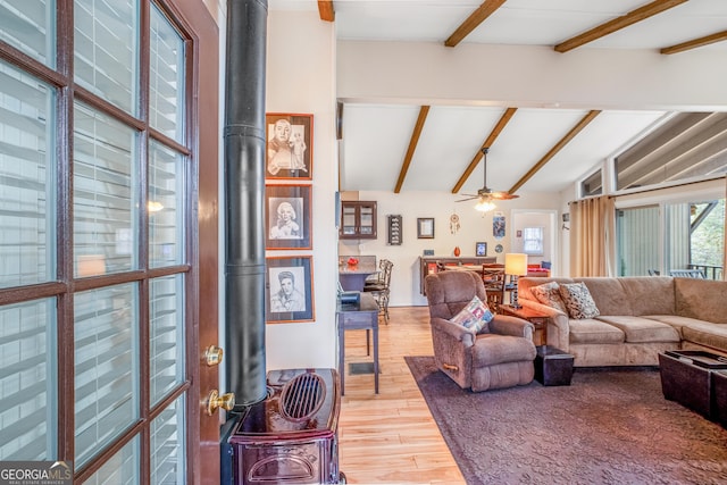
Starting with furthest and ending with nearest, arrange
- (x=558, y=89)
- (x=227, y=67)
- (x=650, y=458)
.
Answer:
(x=558, y=89) > (x=650, y=458) > (x=227, y=67)

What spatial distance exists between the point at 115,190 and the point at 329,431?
1.04m

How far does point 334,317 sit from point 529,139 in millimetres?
4667

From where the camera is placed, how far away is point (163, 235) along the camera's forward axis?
0.76 meters

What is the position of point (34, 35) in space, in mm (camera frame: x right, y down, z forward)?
(-459, -289, 445)

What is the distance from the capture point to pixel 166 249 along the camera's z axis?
762 millimetres

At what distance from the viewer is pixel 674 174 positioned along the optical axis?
15.7ft

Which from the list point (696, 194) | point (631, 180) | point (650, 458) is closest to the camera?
point (650, 458)

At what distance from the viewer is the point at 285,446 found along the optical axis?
1.15m

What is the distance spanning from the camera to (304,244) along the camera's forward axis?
87.0 inches

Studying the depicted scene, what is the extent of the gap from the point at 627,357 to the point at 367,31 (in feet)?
13.8

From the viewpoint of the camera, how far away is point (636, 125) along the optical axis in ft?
16.2

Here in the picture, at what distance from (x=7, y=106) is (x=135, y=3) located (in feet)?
1.23

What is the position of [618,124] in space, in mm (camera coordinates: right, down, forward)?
(3922, -1817, 4902)

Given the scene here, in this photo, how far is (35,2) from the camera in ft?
1.49

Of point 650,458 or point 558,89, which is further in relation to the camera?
point 558,89

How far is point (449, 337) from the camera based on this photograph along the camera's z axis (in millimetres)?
3055

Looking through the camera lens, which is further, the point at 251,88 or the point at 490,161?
the point at 490,161

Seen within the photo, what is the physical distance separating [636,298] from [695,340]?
76cm

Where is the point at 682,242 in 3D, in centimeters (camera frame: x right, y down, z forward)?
(474, 0, 474)

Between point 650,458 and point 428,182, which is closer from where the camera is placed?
point 650,458

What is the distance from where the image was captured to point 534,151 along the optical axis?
5.54 metres

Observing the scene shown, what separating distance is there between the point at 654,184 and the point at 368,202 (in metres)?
4.74
